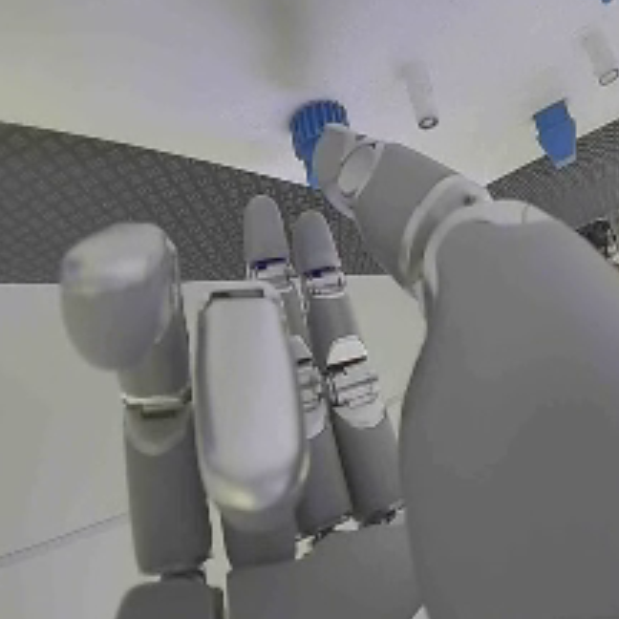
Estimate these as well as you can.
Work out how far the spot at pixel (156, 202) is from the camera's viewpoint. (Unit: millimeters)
about 190 mm
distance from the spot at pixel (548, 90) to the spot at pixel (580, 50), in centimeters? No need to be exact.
about 3 cm
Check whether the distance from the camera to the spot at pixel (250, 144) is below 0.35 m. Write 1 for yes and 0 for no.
1
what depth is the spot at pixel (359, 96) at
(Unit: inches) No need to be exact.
about 5 in
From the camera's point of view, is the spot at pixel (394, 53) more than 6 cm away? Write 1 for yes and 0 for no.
1
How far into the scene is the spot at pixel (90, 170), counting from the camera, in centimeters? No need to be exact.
about 15 cm
